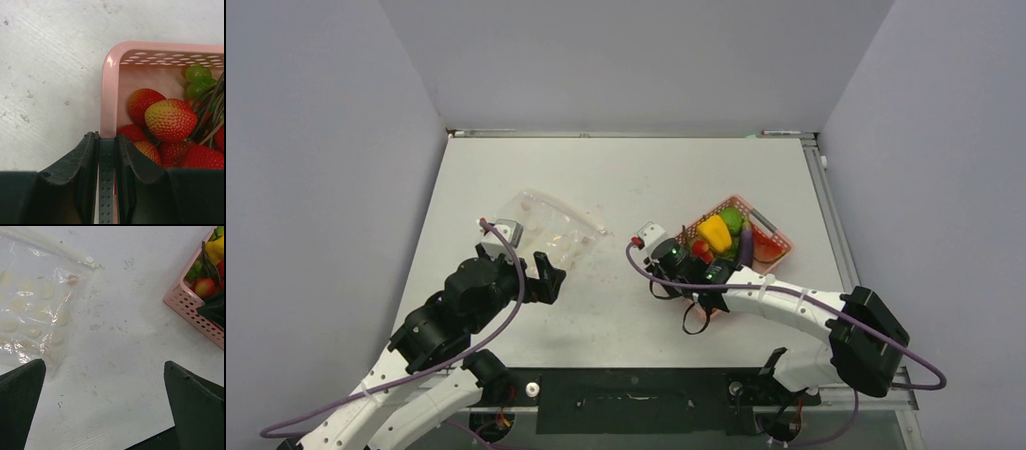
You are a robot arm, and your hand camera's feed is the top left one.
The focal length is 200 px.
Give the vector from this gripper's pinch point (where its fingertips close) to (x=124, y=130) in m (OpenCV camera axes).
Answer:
(0.016, -0.002, 0.032)

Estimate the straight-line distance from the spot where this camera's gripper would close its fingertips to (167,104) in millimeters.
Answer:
54

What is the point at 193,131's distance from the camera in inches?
6.39

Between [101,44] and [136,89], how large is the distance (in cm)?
5.8

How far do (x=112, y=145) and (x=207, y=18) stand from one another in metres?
0.193

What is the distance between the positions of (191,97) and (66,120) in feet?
0.423

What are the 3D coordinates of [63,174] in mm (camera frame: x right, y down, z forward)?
(-17, 23, 73)

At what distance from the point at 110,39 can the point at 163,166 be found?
0.135m

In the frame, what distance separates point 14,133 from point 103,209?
0.122 metres

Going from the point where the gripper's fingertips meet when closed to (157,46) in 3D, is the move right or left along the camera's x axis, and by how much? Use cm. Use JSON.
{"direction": "right", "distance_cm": 3.5}

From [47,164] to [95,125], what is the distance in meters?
0.065

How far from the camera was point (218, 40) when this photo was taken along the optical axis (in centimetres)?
23.4

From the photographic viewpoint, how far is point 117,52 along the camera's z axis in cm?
12.8

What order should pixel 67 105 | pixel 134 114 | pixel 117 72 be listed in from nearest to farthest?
pixel 117 72
pixel 134 114
pixel 67 105

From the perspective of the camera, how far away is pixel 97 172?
128 mm

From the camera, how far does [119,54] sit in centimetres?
12.8

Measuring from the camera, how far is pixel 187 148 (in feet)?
0.521

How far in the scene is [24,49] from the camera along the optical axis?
0.638ft

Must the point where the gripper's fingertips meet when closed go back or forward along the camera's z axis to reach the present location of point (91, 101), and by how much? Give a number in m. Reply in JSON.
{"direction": "forward", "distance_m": 0.065}

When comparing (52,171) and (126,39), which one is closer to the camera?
(52,171)

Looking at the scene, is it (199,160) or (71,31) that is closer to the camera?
(199,160)

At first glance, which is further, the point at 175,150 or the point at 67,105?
the point at 67,105

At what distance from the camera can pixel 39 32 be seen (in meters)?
0.195

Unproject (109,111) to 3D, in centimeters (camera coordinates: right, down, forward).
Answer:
(-0.1, 0.0, 13.2)

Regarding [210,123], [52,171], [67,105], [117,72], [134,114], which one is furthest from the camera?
[67,105]

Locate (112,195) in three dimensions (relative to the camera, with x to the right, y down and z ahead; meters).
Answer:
(0.000, 0.057, 0.137)

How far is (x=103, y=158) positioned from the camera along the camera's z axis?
0.131m
